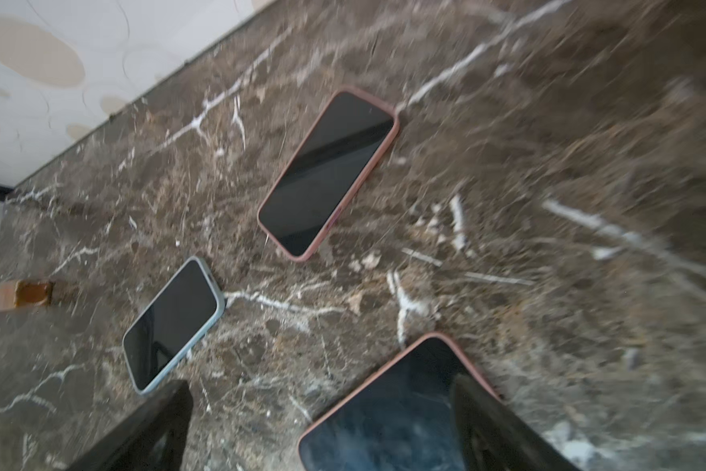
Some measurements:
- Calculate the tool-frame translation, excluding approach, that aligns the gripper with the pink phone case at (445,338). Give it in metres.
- Right 0.09 metres and down 0.05 metres.
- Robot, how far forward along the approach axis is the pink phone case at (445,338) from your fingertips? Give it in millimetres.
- Approximately 73 millimetres.
